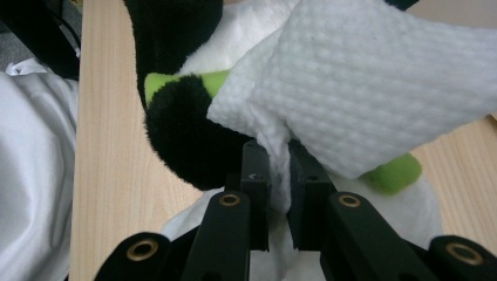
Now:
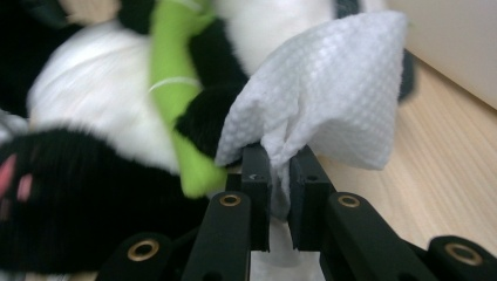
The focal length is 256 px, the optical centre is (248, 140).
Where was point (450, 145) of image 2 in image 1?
[483, 193]
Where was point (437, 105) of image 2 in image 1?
[480, 150]
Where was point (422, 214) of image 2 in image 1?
hidden
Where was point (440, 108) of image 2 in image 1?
[482, 152]
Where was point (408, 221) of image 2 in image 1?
hidden
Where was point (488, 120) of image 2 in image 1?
out of view
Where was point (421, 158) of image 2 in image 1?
[450, 201]
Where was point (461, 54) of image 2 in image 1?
out of view
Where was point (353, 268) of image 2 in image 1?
on the gripper
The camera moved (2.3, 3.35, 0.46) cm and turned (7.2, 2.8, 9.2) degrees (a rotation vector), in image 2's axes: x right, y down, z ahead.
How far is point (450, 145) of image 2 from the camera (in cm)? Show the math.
In image 1: (483, 193)
Lens distortion: small
Corrected for the turn = (483, 193) rotated by (-7.2, -2.8, -9.2) degrees = (474, 187)
Parallax in y = 187 − 145 = 42 px
Pixels from centre = 187 − 140 = 47 px
Depth = (focal length × move down − pixels from centre × move ahead) / parallax = (256 × 3.35 − 47 × 0.46) / 42 = (857.6 − 21.62) / 42 = 835.98 / 42 = 19.9 cm
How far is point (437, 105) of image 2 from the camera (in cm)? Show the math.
In image 1: (480, 150)
Lens distortion: small
Corrected for the turn = (480, 150) rotated by (-7.2, -2.8, -9.2) degrees = (460, 146)
Parallax in y = 146 − 105 = 41 px
Pixels from centre = 146 − 140 = 6 px
Depth = (focal length × move down − pixels from centre × move ahead) / parallax = (256 × 3.35 − 6 × 0.46) / 41 = (857.6 − 2.76) / 41 = 854.84 / 41 = 20.8 cm
